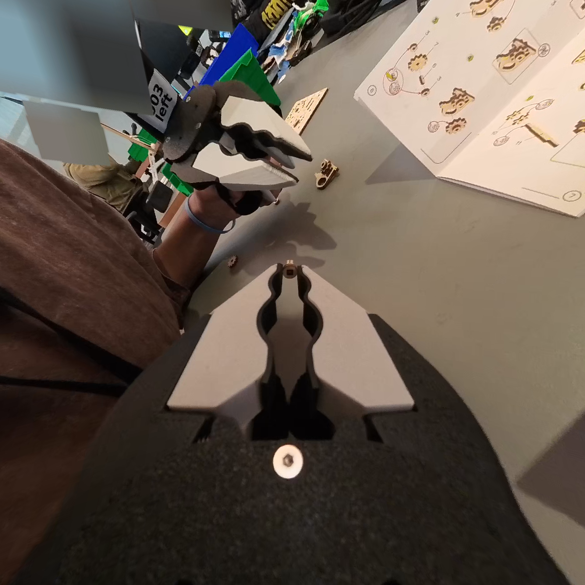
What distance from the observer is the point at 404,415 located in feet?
0.203

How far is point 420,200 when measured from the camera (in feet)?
0.628

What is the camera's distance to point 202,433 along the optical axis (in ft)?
0.196

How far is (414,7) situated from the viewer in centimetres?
32.4

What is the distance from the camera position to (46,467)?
0.537 feet

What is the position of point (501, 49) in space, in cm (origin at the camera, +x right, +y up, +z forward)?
(14.3, 16.6, 16.8)

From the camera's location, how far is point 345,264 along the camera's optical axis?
0.216 meters

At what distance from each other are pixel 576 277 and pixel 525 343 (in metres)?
0.038

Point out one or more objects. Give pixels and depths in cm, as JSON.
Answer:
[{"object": "small gear", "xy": [233, 261], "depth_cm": 35.6}, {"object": "open instruction booklet", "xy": [490, 111], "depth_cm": 17.6}, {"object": "table", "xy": [443, 285], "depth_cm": 15.4}, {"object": "small wooden peg", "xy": [289, 271], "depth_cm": 14.9}, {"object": "flat wooden parts sheet", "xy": [306, 109], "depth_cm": 41.8}]

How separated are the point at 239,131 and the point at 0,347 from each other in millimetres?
235

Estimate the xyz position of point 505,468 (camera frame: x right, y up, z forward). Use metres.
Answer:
(0.091, -0.075, 0.105)

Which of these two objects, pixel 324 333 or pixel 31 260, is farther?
pixel 31 260

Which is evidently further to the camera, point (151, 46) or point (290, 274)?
point (151, 46)

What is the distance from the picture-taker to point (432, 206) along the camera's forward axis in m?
0.182

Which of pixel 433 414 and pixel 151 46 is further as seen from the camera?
pixel 151 46

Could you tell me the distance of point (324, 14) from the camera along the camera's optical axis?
0.507 meters

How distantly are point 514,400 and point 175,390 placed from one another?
14.2 cm

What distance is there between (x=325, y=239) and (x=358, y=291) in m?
0.078
